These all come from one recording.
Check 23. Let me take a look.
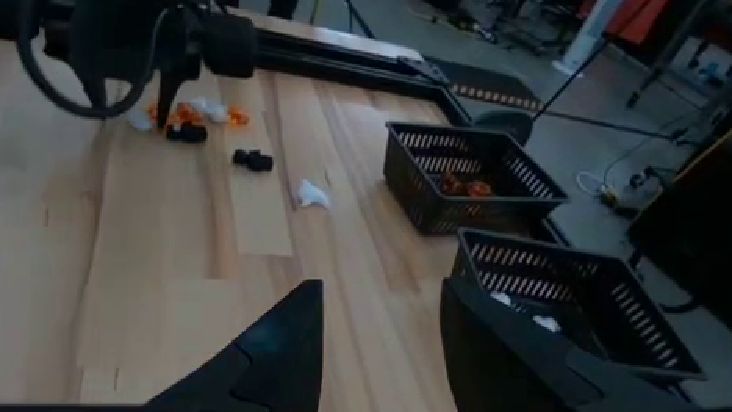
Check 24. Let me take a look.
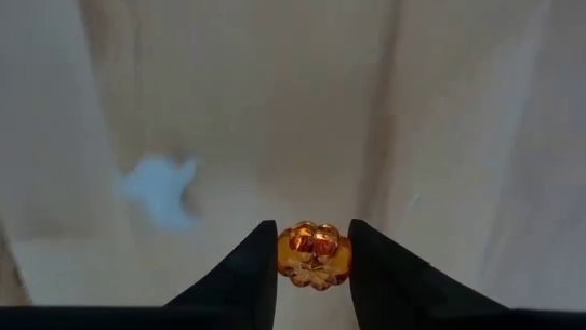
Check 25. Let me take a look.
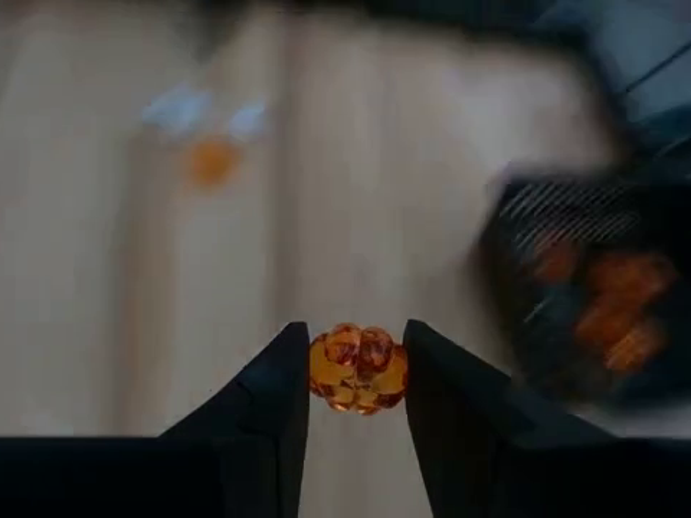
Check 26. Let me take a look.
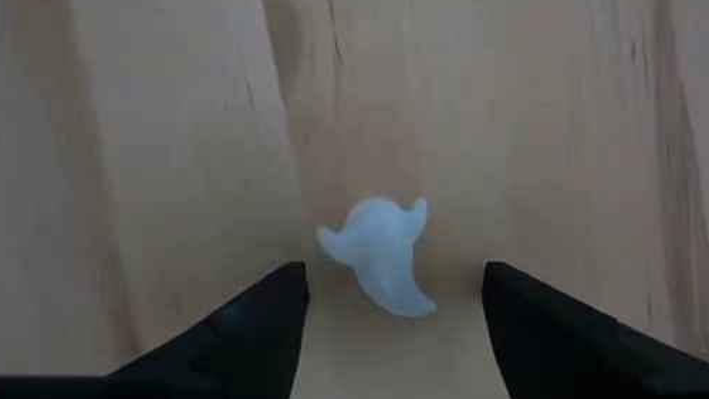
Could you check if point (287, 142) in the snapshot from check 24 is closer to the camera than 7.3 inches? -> Yes
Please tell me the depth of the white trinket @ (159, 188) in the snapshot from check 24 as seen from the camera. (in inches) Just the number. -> 4.7
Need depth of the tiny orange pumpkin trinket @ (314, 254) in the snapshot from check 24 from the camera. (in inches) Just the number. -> 4.1
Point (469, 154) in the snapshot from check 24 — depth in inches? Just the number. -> 5.0
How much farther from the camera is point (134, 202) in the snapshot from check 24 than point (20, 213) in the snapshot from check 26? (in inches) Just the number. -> 1.0
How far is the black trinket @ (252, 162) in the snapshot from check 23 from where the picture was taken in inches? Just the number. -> 17.0
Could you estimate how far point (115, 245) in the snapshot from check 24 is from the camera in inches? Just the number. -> 5.0
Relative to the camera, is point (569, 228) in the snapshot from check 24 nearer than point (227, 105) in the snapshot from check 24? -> No
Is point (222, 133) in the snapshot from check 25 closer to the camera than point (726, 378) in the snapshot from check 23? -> Yes
